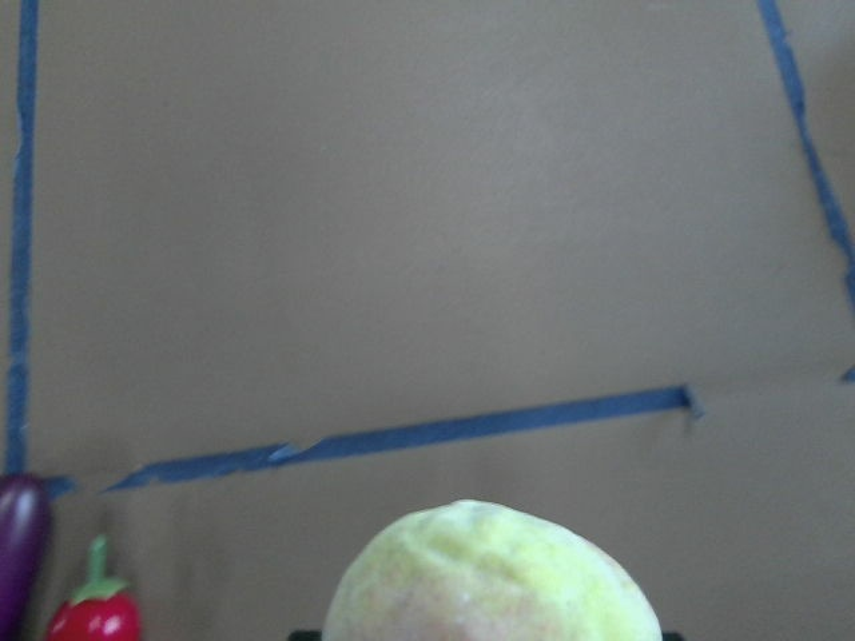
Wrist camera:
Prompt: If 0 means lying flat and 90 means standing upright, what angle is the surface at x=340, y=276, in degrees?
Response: about 0°

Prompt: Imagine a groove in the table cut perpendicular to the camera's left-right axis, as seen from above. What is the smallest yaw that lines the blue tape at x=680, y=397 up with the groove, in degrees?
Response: about 87°

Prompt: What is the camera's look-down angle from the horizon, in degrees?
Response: about 76°

